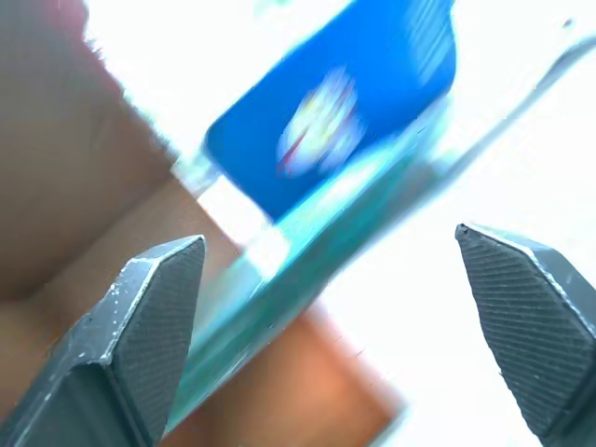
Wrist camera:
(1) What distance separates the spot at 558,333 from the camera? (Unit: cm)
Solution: ~6.6 cm
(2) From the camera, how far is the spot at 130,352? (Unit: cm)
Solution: ~6.3 cm
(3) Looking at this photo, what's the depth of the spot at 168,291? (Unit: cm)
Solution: ~7.9 cm
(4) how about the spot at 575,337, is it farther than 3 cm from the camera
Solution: yes
